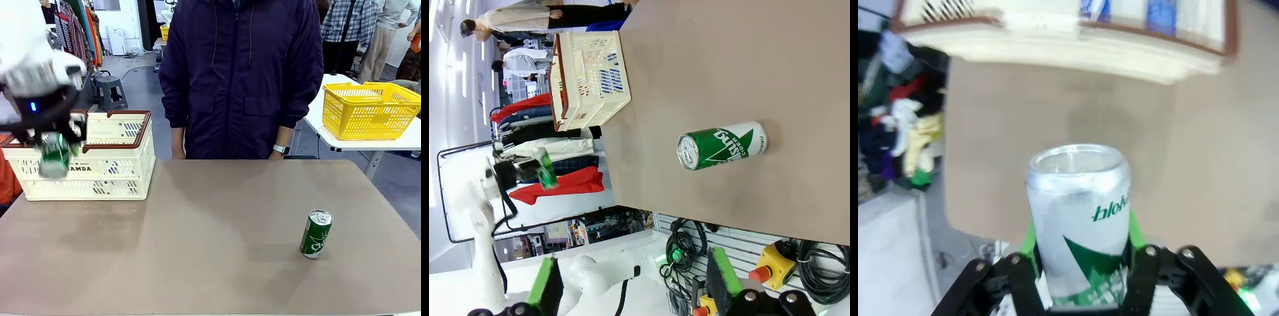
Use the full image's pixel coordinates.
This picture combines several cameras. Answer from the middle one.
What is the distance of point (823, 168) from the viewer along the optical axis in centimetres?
30.8

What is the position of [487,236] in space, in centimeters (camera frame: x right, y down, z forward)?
(-45.0, 22.6, 71.7)

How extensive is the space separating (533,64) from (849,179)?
4.945m

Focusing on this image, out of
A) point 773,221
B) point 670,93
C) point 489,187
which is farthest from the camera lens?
point 489,187

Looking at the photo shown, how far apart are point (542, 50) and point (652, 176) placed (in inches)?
172.66

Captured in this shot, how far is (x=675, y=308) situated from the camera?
1115mm

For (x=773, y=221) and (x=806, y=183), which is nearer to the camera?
(x=806, y=183)

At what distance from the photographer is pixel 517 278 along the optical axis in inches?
70.01

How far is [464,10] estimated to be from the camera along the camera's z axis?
4.835 m

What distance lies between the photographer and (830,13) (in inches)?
9.77

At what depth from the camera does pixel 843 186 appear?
281 millimetres

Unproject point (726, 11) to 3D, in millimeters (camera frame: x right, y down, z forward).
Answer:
(147, -252, 416)

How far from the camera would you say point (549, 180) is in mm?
796

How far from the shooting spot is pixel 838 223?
11.42 inches

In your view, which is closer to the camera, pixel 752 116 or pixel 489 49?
pixel 752 116

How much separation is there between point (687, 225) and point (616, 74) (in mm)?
563

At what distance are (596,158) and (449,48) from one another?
13.286ft

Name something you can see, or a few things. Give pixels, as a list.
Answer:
- red button [759, 274]
